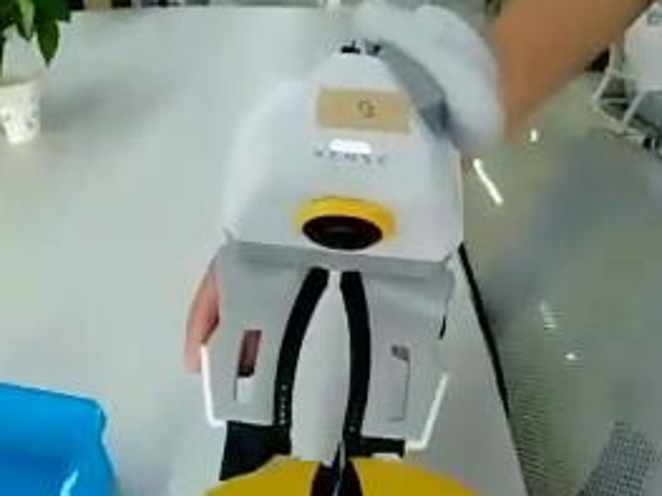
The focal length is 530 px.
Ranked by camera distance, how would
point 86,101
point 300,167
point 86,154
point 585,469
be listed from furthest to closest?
point 86,101, point 86,154, point 585,469, point 300,167

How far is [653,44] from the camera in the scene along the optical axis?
1983mm

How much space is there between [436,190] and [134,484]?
0.721ft

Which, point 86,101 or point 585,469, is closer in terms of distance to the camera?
point 585,469

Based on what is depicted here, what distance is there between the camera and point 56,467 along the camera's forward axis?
24.5 cm

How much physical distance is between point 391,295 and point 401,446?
0.05m

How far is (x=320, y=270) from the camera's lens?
19.4cm

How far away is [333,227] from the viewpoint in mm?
149

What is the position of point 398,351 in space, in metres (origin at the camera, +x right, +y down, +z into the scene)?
(0.024, 0.037, 0.185)

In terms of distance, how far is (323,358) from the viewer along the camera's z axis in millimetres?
342

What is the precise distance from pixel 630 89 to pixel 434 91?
2447 mm

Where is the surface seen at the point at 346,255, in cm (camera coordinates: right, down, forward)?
(0.5, 0.3, 18.4)

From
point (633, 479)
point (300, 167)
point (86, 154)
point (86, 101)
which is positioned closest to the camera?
point (300, 167)

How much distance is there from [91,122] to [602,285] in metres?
0.65

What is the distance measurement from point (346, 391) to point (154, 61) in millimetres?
860

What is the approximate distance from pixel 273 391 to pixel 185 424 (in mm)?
135

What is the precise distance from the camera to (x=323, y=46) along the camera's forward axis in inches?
44.77

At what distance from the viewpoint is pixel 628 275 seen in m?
0.29

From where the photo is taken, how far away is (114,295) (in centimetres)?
37.5

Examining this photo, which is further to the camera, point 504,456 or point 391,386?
point 504,456

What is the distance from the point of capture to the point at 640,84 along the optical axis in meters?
2.02

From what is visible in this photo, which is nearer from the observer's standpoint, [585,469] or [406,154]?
[406,154]

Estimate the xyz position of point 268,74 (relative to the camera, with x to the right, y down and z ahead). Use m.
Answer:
(-0.111, -0.306, 0.899)
